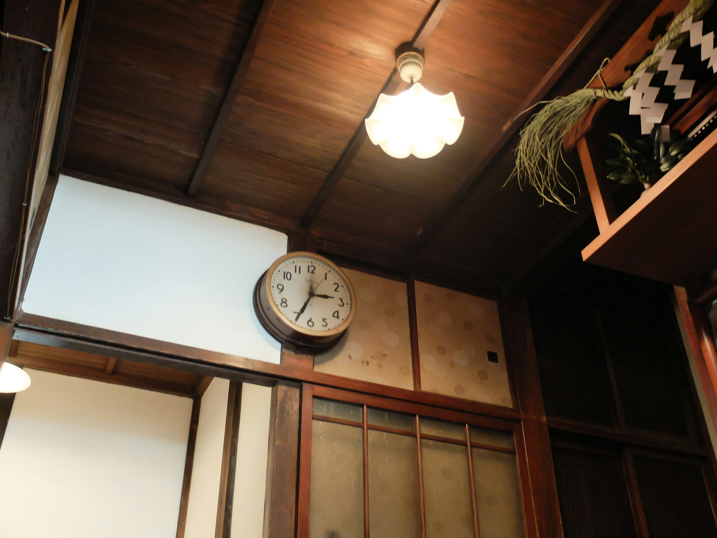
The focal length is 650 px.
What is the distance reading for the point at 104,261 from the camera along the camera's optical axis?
10.7 ft

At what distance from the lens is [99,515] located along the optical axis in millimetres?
4727

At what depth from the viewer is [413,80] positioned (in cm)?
292

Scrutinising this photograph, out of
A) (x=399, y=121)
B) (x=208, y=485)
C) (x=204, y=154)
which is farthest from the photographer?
(x=208, y=485)

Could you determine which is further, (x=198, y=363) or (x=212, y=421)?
(x=212, y=421)

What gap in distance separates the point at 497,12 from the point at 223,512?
3.30 metres

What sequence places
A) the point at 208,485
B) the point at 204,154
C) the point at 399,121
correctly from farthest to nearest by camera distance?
the point at 208,485 → the point at 204,154 → the point at 399,121

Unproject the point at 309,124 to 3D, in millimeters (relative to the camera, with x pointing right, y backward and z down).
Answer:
(-249, -3336, -741)

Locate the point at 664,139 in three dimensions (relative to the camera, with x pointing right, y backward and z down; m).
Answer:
(1.08, -2.31, -0.46)

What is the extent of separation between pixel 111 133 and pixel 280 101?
90cm

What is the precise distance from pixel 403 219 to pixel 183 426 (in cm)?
271

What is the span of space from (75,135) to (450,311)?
2.36m

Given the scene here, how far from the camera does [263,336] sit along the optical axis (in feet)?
11.2

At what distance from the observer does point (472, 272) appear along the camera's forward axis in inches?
168

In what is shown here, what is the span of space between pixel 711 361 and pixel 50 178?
10.1ft

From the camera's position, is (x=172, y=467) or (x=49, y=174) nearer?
(x=49, y=174)

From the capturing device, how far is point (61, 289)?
3.08 metres

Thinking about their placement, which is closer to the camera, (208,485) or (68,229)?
(68,229)

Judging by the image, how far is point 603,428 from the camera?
3.99m

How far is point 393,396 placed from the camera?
3506 millimetres

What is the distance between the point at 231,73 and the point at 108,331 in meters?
1.35

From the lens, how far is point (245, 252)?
365 cm

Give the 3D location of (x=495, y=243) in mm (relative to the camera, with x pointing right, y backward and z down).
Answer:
(862, -4090, -161)
